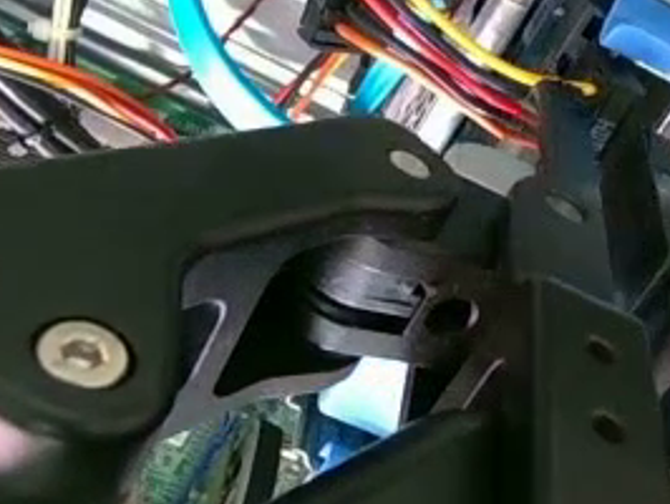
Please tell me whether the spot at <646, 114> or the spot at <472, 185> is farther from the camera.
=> the spot at <646, 114>
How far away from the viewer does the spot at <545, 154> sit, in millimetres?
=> around 130 millimetres
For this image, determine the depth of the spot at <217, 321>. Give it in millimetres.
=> around 98 millimetres
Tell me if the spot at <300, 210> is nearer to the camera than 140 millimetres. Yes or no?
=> yes
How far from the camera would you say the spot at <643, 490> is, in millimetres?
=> around 76 millimetres
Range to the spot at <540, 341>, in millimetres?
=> around 88 millimetres
